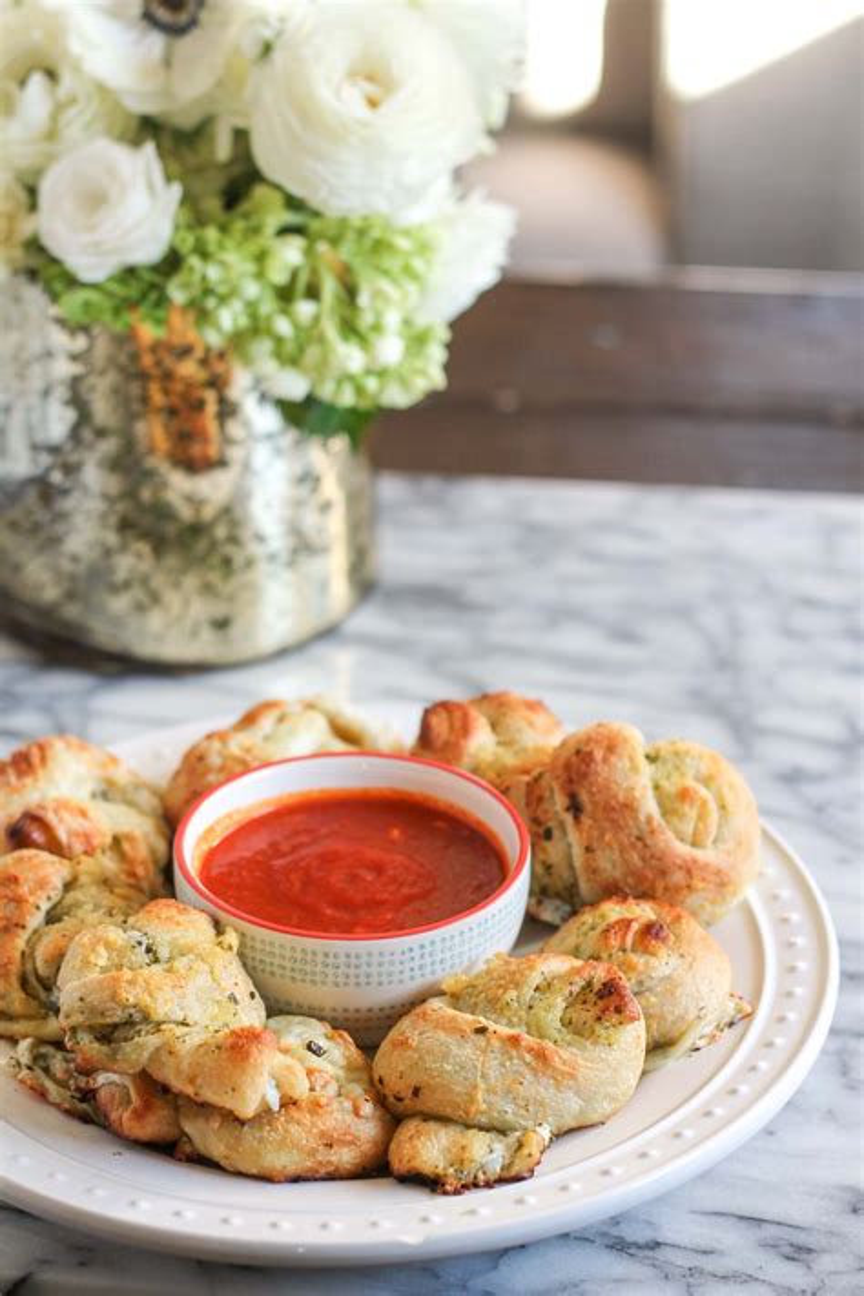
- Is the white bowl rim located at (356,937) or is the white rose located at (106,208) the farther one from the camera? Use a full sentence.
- Between the white bowl rim located at (356,937) and the white rose located at (106,208), the more distant from the lens is the white rose.
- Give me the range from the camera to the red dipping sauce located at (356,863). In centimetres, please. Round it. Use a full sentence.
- The camera is separated from the red dipping sauce located at (356,863) by 82 cm.
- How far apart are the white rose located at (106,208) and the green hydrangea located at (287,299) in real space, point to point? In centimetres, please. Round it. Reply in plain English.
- Straight-line distance, the white rose located at (106,208) to the green hydrangea located at (287,299): 8 cm.
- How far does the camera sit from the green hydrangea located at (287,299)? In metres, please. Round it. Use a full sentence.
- The green hydrangea located at (287,299) lies at roughly 0.98 m from the camera.
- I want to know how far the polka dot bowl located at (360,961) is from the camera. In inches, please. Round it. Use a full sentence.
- Measured from the camera, the polka dot bowl located at (360,961) is 30 in away.
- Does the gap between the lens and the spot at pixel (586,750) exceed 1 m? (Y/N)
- N
